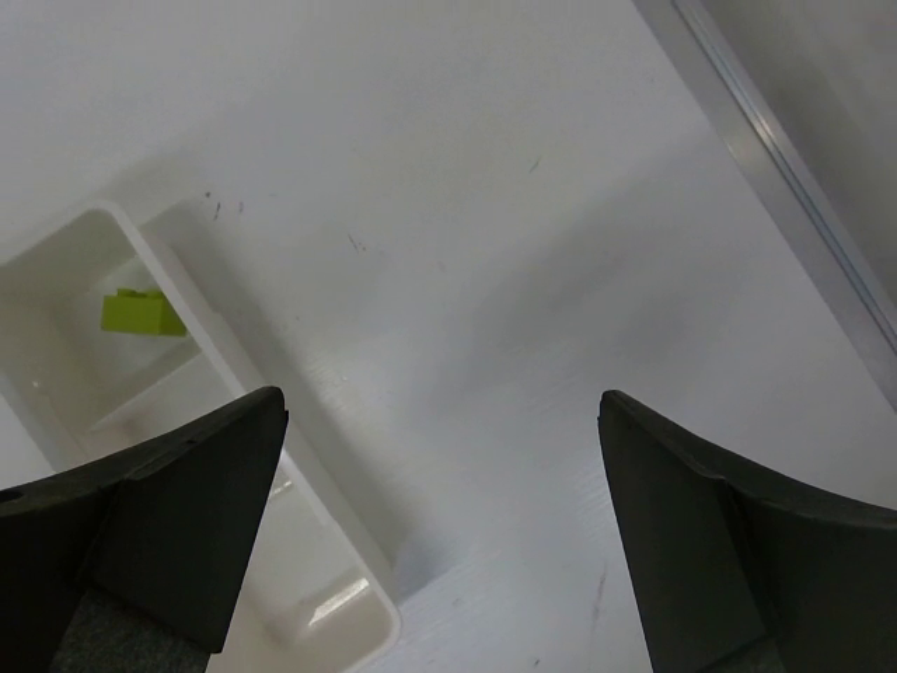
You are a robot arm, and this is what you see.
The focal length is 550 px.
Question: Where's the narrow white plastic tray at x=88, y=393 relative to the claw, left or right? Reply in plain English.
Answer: From the hand's current position, the narrow white plastic tray at x=88, y=393 is to the left.

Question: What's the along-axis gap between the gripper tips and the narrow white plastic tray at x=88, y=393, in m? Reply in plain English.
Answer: For the fingertips to be even with the narrow white plastic tray at x=88, y=393, the arm must advance 0.092 metres.

